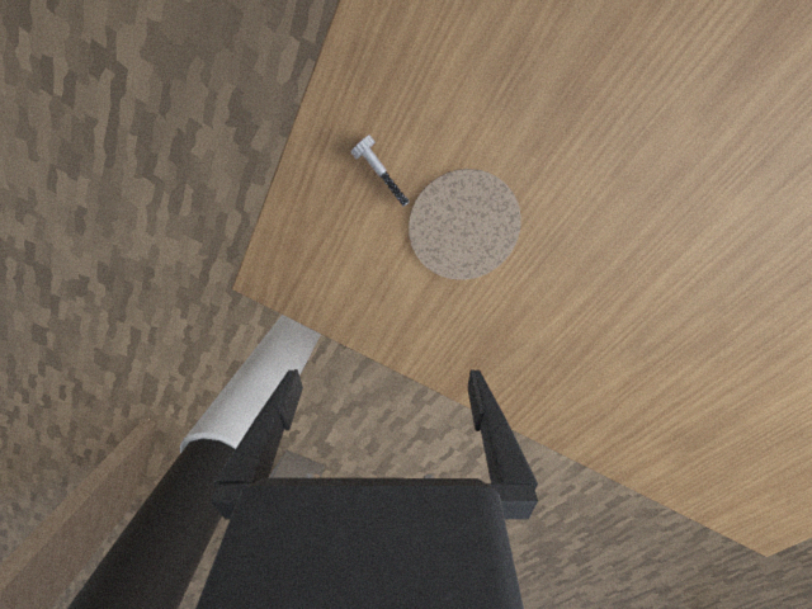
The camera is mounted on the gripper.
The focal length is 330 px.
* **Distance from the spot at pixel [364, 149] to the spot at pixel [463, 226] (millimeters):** 99
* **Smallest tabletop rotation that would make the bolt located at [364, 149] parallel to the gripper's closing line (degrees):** 52
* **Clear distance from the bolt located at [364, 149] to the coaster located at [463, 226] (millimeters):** 6
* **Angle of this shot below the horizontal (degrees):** 62
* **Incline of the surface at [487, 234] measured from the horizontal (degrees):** 0
